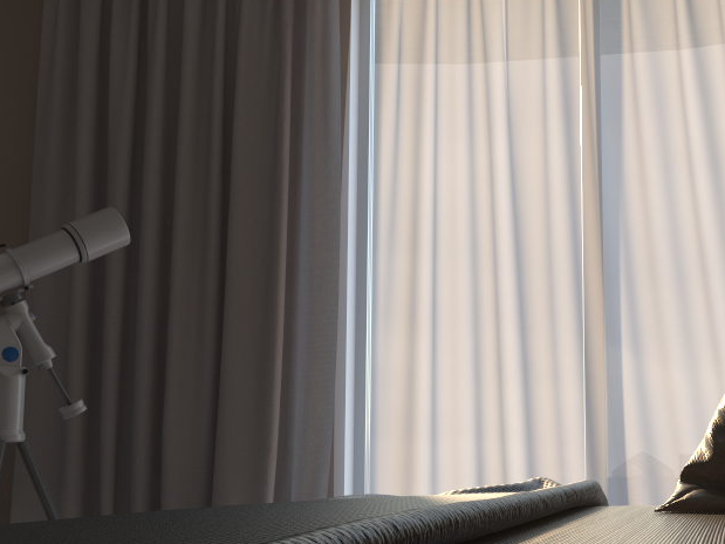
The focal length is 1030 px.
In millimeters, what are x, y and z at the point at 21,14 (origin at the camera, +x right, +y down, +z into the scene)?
(-1167, -895, 3970)

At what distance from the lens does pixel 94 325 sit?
3.63m

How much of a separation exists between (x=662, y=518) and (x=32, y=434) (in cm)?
285

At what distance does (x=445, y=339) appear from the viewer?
3.40m

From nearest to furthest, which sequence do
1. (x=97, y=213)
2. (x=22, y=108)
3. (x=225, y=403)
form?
(x=97, y=213) → (x=225, y=403) → (x=22, y=108)

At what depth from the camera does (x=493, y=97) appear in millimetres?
3580

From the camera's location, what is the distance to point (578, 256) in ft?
11.1

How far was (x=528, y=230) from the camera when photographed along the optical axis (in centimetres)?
338

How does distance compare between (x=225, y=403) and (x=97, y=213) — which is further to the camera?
(x=225, y=403)

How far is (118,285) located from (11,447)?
68 cm

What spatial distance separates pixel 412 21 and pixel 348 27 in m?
0.26

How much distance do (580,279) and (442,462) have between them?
753 millimetres

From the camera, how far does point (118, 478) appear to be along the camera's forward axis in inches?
137

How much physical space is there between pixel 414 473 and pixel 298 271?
0.77 meters

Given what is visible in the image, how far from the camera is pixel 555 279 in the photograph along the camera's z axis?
3419mm

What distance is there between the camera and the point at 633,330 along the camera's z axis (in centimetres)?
332

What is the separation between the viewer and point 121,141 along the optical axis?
3.65 m

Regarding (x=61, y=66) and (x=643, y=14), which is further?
(x=61, y=66)

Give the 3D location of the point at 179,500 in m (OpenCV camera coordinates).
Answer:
(-0.56, 0.71, 3.32)

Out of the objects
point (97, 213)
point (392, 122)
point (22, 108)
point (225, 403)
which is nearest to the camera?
point (97, 213)

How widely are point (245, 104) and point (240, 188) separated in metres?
0.29

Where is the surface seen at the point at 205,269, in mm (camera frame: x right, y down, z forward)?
(-497, -6, 3510)

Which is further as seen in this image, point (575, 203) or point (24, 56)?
point (24, 56)
